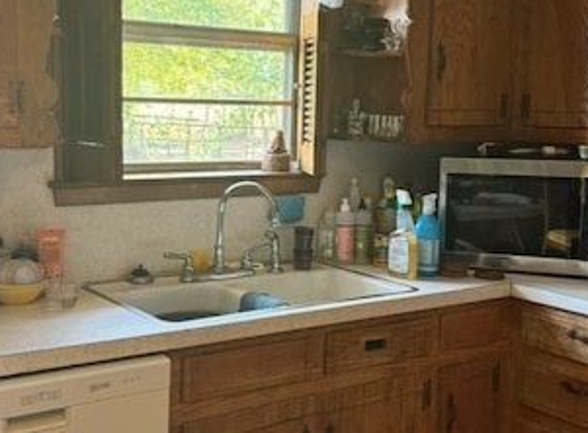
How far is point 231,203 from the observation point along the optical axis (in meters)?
2.80

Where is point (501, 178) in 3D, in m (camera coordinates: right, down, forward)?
(0.68, -0.13, 2.80)

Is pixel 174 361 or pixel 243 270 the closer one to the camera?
pixel 174 361

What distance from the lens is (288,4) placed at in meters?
2.97

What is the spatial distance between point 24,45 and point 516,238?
165 cm

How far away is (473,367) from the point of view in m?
2.65

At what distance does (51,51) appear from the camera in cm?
237

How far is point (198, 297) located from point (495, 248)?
99cm

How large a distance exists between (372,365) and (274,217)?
0.62 meters

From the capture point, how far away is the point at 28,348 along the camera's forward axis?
1.85 metres

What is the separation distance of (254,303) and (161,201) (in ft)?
1.43

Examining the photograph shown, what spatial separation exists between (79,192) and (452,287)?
1146mm

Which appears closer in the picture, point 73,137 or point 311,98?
point 73,137

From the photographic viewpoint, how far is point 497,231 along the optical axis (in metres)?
2.81

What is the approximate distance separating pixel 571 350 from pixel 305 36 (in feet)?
4.49

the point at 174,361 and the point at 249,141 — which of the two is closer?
the point at 174,361

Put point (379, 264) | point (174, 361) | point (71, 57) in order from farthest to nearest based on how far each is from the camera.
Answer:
point (379, 264)
point (71, 57)
point (174, 361)

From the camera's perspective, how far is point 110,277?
257 cm

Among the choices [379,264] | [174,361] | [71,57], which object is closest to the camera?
[174,361]

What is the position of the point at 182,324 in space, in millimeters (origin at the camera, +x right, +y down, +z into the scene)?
(-272, 265, 2084)

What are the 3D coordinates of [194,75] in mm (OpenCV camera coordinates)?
(-328, -467, 2800)

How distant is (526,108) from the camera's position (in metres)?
2.98

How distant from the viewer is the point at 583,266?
2724mm
